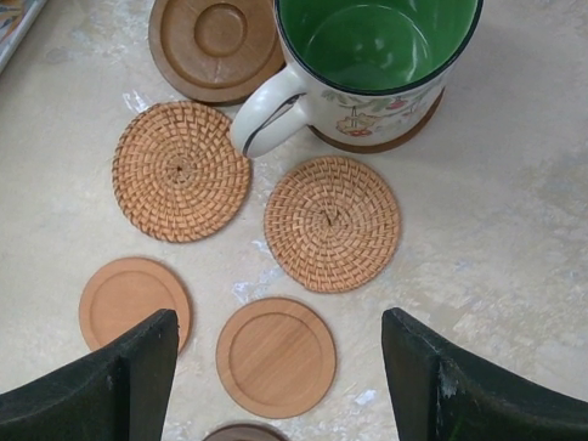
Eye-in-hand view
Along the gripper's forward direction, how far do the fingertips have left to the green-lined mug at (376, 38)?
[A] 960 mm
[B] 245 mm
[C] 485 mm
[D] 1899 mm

[B] 245 mm

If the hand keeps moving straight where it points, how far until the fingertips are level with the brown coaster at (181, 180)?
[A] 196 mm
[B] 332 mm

[A] 196 mm

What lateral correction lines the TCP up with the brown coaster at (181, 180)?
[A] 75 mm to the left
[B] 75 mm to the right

[A] 75 mm to the left

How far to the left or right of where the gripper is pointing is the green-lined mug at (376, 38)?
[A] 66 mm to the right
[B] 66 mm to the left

[A] 66 mm to the right

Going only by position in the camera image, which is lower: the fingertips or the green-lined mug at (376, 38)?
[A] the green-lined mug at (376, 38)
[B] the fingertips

[B] the fingertips

